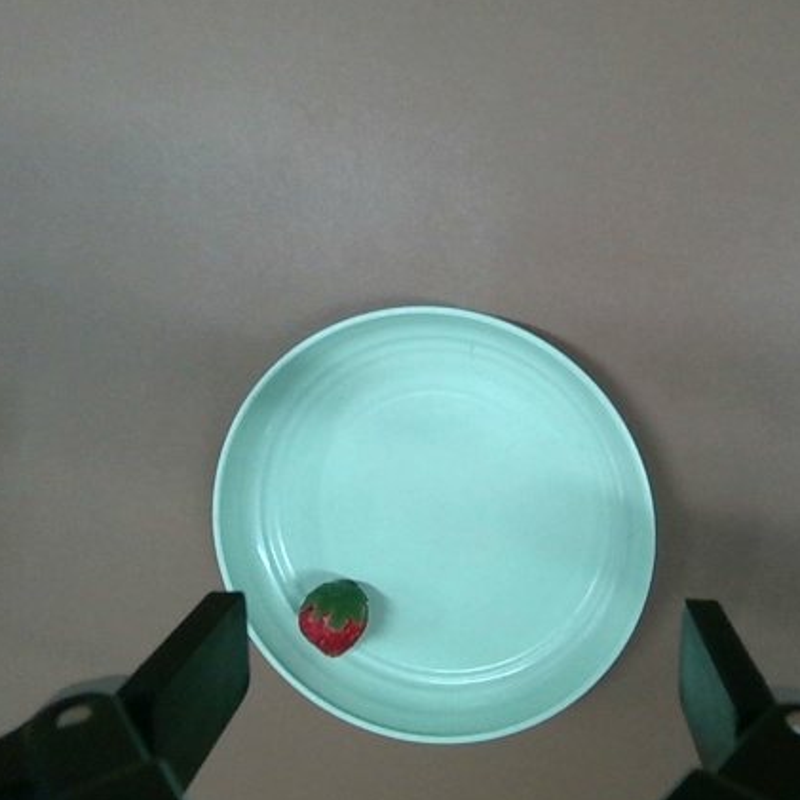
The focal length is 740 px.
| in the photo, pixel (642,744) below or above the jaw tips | below |
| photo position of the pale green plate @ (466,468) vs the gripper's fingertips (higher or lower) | higher |
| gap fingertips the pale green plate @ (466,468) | 0.18 m |
